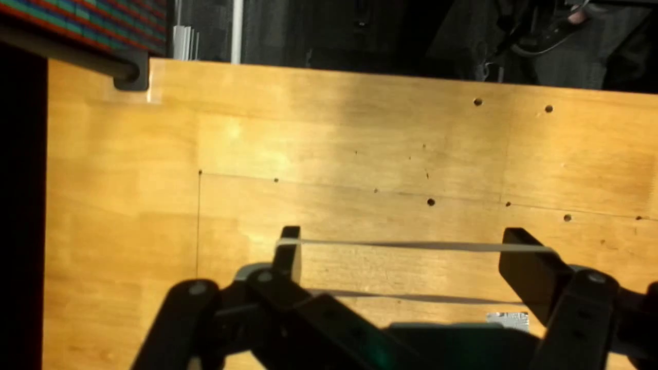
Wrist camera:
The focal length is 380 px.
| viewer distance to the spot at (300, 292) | 4.2 in |
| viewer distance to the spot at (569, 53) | 46.8 in |
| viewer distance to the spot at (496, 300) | 18.3 in |
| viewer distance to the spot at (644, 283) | 17.8 in |
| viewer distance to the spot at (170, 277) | 20.8 in |
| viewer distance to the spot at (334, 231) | 19.6 in |
